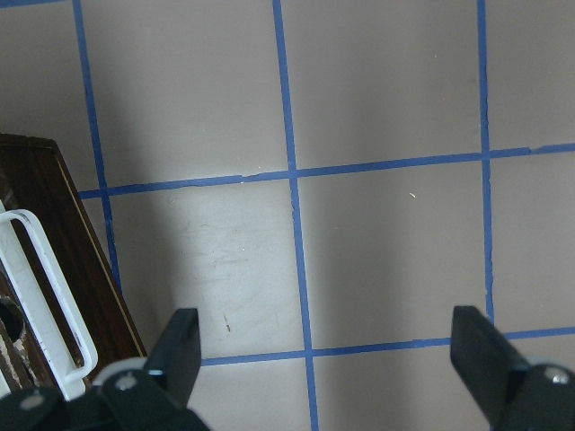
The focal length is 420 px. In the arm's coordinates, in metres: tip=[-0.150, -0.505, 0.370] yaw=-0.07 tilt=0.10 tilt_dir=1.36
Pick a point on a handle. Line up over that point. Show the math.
Handle: at (68, 376)
Spot straight below the gripper: (307, 211)
Error right in the image ≈ -0.220 m
Error up in the image ≈ -0.129 m
Image right, in the arm's axes = (cos(yaw), sin(yaw)) = (cos(-0.07), sin(-0.07)) = (0.998, -0.070)
Image up, in the arm's axes = (-sin(yaw), cos(yaw)) = (0.070, 0.998)
Move = error right · image right + error up · image up = -0.220 · (0.998, -0.070) + (-0.129) · (0.070, 0.998) = (-0.229, -0.113) m
Target = tip + move = (-0.150, -0.505) + (-0.229, -0.113) = (-0.379, -0.618) m
Length of the move = √((-0.229)² + (-0.113)²) = 0.255 m
Lined up before the move (within 0.02 m)? 0.255 ≥ 0.02, so no
